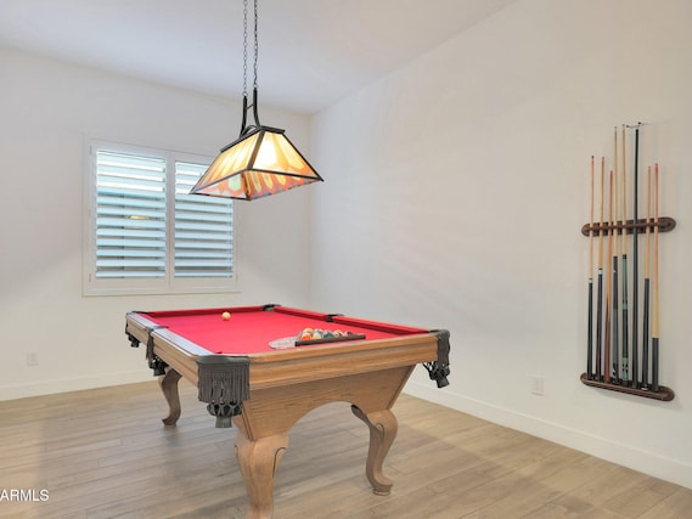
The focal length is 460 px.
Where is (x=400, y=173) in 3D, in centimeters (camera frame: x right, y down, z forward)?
(51, -81, 430)

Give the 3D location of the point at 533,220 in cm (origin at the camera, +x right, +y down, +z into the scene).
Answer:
(129, -27, 317)

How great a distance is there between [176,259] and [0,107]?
1.93 metres

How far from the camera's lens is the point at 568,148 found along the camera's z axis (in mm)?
2965

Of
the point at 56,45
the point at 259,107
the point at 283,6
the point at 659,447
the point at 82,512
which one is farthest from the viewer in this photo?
the point at 259,107

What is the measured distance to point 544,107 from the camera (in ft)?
10.2

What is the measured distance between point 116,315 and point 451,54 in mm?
3821

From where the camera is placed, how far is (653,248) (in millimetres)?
2523

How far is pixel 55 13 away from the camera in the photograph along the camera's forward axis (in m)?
3.37

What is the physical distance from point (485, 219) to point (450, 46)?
148 cm

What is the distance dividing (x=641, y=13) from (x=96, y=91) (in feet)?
14.4

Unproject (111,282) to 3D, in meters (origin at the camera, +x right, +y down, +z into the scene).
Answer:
(-2.22, 0.22, 4.38)

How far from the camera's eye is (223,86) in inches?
187

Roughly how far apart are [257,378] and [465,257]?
2.35m

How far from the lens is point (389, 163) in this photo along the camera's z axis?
4.43 m

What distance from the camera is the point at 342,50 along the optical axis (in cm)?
395

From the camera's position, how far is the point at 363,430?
3.17 meters

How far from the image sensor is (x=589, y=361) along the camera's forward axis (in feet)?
9.11

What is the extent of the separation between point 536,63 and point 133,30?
3.02 metres

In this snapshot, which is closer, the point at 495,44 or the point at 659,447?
the point at 659,447

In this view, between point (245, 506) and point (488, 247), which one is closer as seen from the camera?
point (245, 506)

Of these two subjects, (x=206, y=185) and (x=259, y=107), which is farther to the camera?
(x=259, y=107)

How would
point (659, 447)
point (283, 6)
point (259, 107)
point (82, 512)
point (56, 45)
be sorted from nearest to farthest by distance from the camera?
point (82, 512) < point (659, 447) < point (283, 6) < point (56, 45) < point (259, 107)
